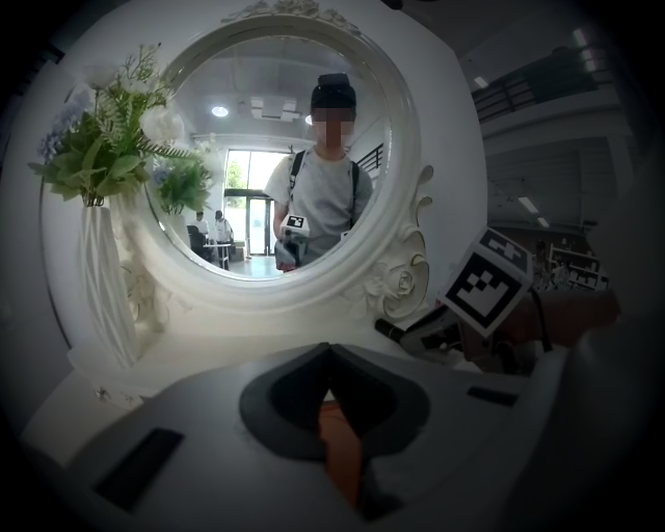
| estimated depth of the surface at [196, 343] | 7.7 inches |
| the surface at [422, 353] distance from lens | 6.9 inches |
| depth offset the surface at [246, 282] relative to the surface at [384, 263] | -1.6 inches |
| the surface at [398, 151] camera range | 9.0 inches |
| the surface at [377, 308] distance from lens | 11.2 inches |
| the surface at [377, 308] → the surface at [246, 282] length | 9.2 inches |
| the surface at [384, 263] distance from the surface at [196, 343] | 13.7 inches |
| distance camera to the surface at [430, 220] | 12.6 inches |
